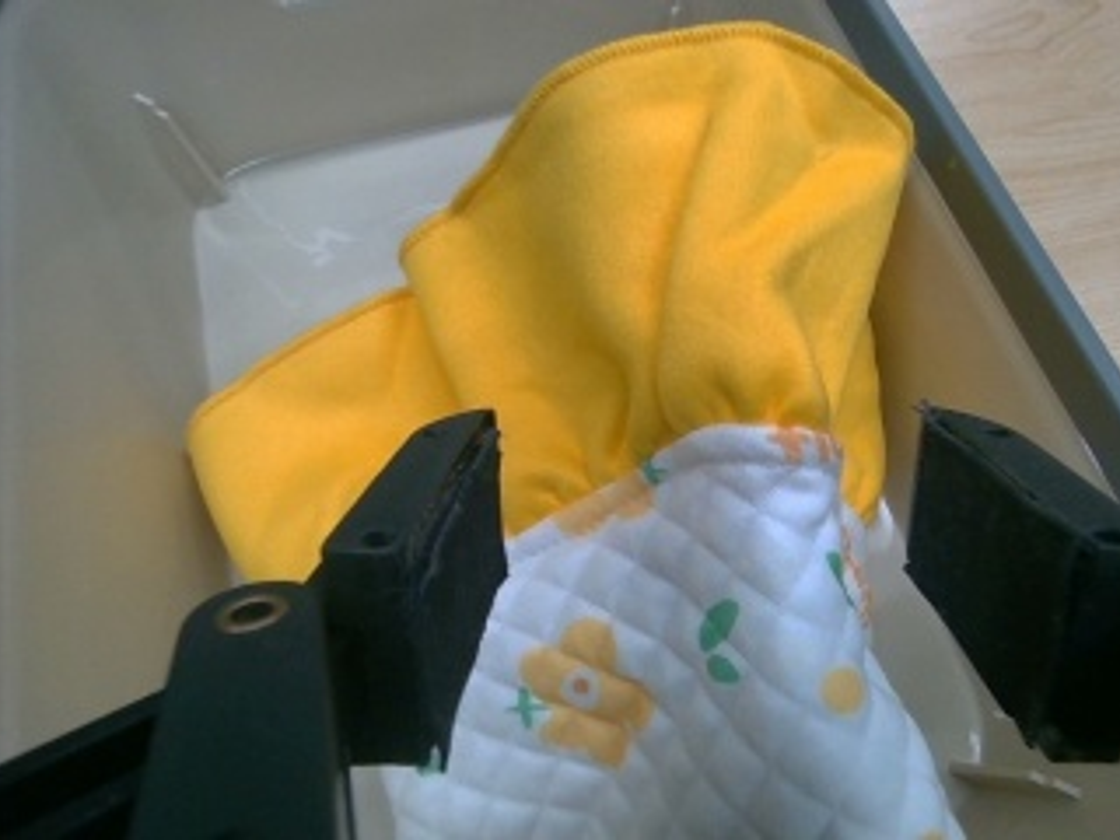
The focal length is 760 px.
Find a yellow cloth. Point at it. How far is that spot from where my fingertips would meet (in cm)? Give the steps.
Where the fingertips would meet: at (695, 470), depth ≈ 11.4 cm
Yellow cloth: at (631, 302), depth ≈ 13.6 cm
Forward = object depth − fingertip depth = 13.6 − 11.4 = 2.2 cm
Right of the fingertips ≈ -0.9 cm
Down from the fingertips ≈ -2.9 cm
Total distance = √(forward² + right² + down²) = √(2.2² + (-0.9)² + (-2.9)²) = 3.7 cm
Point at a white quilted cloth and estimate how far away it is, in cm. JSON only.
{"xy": [684, 712], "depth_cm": 13.4}
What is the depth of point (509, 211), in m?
0.163
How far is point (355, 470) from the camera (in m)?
0.176
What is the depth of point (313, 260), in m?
0.237
